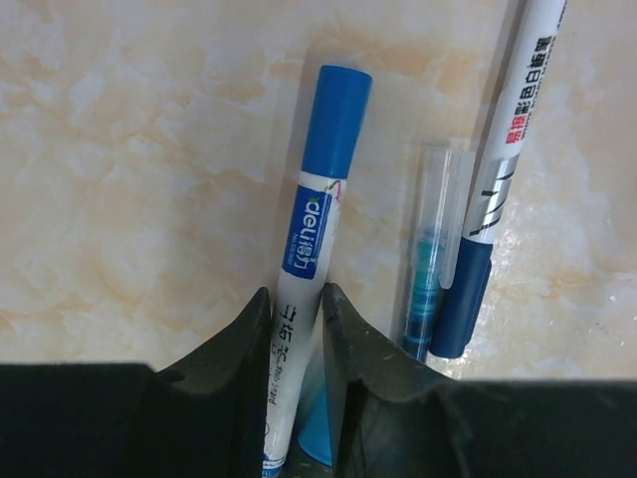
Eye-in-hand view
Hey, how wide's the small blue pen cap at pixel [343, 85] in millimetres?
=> ~15 mm
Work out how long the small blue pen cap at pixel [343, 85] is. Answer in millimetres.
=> ~31 mm
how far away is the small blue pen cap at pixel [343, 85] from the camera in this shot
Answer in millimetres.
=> ~122 mm
